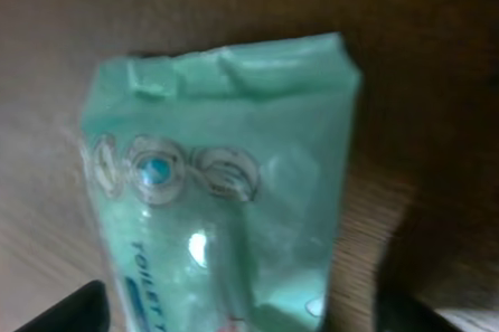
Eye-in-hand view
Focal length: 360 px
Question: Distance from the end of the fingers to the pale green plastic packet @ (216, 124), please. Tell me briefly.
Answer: The pale green plastic packet @ (216, 124) sits 0.048 m from the gripper's fingertips.

